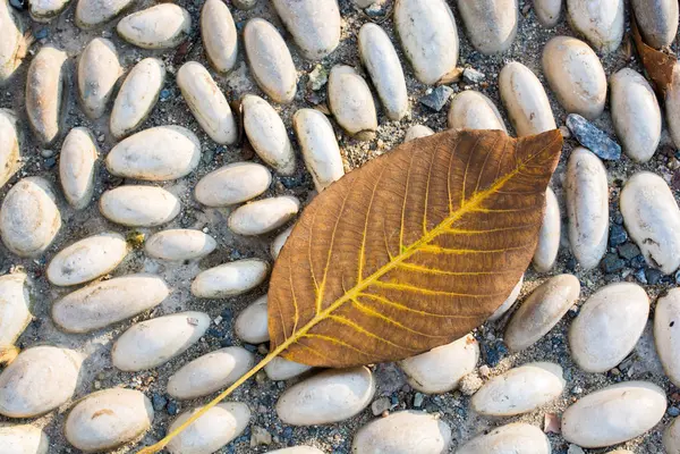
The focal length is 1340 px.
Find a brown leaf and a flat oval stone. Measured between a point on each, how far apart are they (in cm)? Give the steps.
Brown leaf: pixel (411, 249), depth: about 49.6 cm
Flat oval stone: pixel (587, 207), depth: about 52.4 cm
Offset in the image plane: about 7.2 cm
Depth offset = 52.4 - 49.6 = 2.8 cm
Straight-line distance = sqrt(offset in the image plane^2 + depth offset^2) = sqrt(7.2^2 + 2.8^2) = 7.7 cm
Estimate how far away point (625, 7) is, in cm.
54.9
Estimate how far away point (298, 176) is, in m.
0.53
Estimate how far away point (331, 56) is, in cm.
54.1
